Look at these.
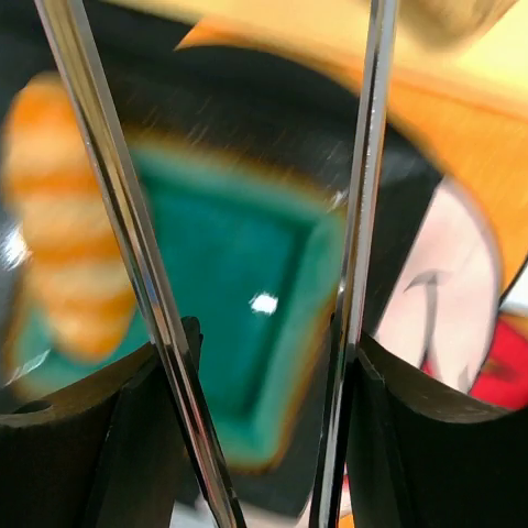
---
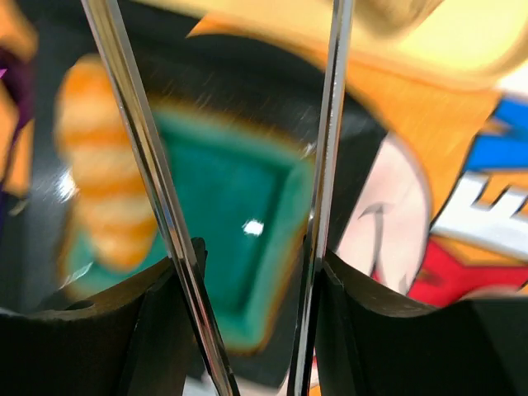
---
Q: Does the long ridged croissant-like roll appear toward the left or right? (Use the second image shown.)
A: Left.
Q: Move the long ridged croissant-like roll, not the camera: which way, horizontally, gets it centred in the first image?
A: Right.
